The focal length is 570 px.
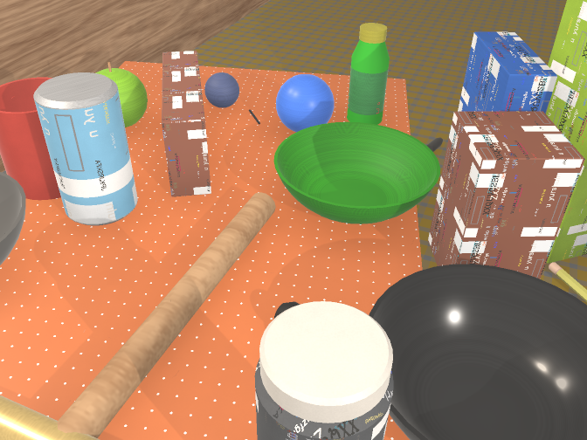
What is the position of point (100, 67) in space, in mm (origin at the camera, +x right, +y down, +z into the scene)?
(-339, -268, 1005)

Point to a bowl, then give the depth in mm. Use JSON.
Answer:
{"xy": [507, 360], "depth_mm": 395}

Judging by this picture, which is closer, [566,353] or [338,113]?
[566,353]

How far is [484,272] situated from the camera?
1.312 ft

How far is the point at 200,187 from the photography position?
55.6cm

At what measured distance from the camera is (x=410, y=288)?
391mm

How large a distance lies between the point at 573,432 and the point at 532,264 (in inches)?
5.25

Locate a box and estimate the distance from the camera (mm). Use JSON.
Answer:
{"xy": [502, 190], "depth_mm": 393}

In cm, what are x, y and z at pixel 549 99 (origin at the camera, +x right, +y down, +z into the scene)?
(19.8, -9.3, 44.0)

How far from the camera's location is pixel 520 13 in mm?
1051

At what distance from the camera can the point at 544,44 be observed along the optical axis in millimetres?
920

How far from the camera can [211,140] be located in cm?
65.0

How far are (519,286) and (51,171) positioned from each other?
0.418 meters

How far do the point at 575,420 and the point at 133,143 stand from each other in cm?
50.2

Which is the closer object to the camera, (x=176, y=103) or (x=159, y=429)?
(x=159, y=429)

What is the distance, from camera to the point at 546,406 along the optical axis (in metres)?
0.367

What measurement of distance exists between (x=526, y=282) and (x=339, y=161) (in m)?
0.251

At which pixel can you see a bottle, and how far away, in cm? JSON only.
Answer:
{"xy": [369, 75], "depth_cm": 64.4}

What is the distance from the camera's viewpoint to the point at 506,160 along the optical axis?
1.241 feet

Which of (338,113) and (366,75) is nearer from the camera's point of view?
(366,75)
